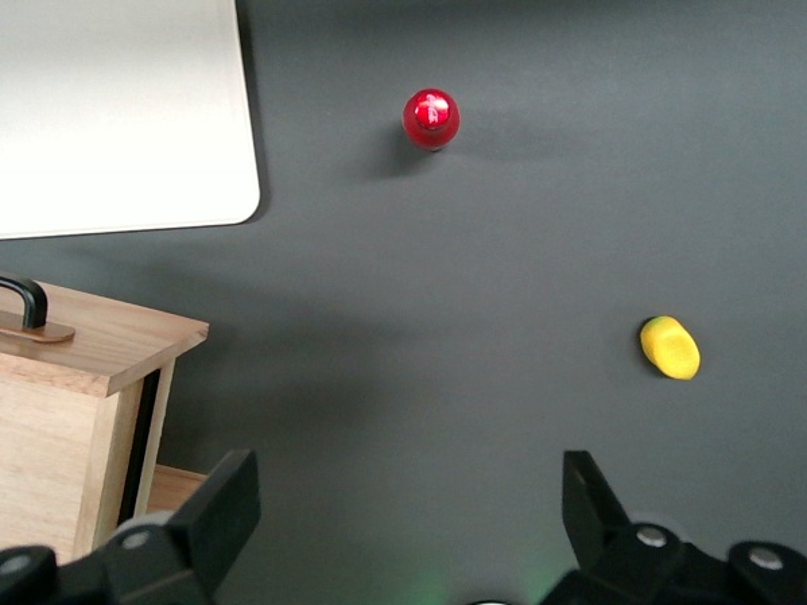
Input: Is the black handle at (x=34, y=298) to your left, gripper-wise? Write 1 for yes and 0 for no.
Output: 1
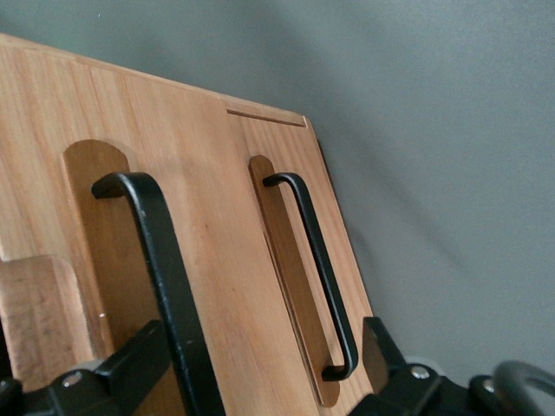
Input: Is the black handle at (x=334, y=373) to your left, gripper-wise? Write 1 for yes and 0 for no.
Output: 0
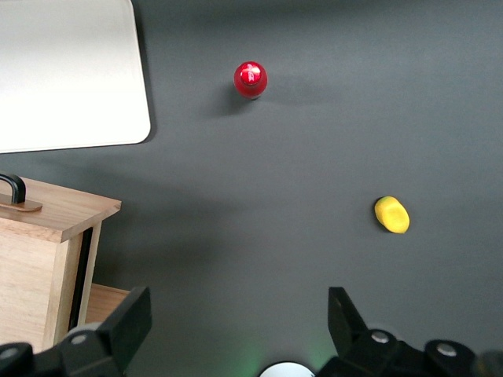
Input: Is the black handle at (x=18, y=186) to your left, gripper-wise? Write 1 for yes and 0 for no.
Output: 1
